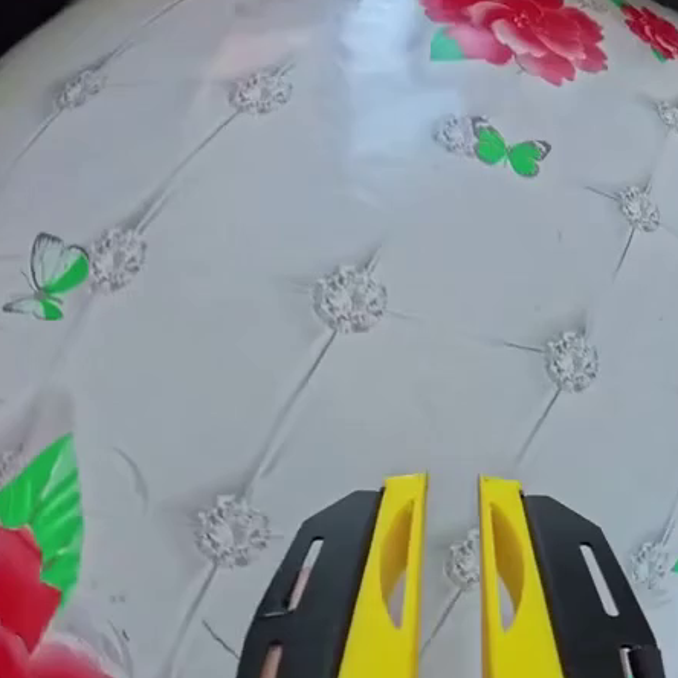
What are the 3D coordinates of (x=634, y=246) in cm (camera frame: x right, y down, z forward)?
(16.6, -6.6, 21.7)

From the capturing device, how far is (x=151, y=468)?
7.14 inches

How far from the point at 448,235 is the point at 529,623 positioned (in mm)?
183

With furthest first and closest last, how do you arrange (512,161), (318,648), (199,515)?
(512,161) → (199,515) → (318,648)

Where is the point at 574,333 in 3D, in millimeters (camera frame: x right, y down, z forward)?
(119, -8, 202)

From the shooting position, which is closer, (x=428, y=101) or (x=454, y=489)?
(x=454, y=489)

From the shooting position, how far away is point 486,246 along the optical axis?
210 millimetres

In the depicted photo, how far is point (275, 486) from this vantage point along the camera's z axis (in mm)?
181

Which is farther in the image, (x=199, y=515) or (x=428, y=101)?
(x=428, y=101)

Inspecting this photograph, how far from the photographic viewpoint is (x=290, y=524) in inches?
6.97

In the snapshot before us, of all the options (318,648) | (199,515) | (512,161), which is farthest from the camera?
(512,161)

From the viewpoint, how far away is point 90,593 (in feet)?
0.55

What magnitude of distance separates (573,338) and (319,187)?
0.483 ft

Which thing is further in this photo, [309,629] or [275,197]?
[275,197]

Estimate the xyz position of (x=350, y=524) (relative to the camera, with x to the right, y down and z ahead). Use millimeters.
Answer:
(1, 42, 94)

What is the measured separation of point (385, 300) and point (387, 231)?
3.5 cm

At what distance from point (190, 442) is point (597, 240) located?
23.3 centimetres

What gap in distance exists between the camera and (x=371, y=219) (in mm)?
211

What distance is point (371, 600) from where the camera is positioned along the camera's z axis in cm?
7.2

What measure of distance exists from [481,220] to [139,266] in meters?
0.17

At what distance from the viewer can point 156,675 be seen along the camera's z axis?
0.519 ft

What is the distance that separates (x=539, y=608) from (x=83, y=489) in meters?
0.20

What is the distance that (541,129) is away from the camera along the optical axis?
0.23m
